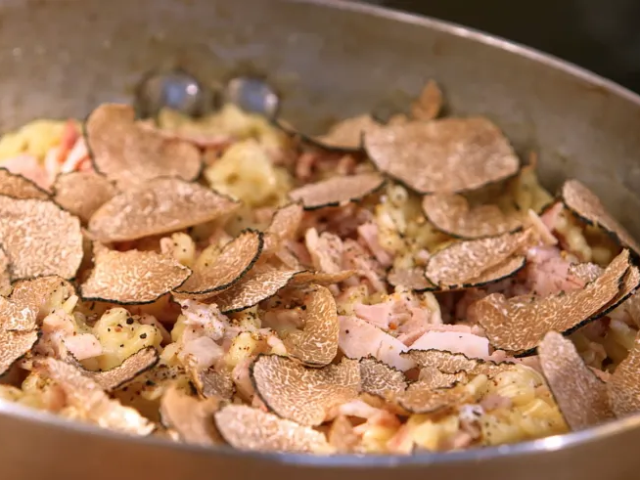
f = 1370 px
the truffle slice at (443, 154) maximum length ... 1.7 inches
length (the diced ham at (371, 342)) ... 0.7 inches
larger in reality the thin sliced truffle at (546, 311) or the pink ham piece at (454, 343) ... the thin sliced truffle
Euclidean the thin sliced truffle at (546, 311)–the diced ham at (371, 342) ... 1.8 inches
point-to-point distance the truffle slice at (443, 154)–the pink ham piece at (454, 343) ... 3.5 inches
